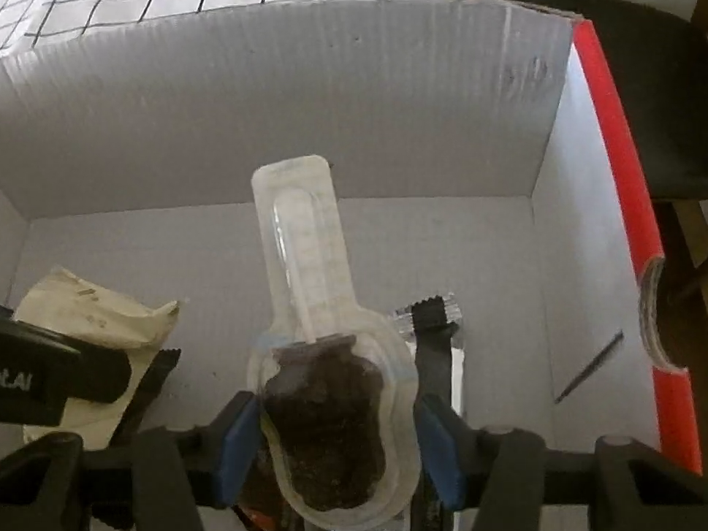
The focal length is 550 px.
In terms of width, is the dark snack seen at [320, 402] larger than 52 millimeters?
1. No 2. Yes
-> 1
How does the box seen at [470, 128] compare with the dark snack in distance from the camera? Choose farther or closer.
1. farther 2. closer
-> 1
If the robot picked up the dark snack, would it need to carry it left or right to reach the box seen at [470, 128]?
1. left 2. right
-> 2
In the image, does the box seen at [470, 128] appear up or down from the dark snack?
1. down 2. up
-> 2
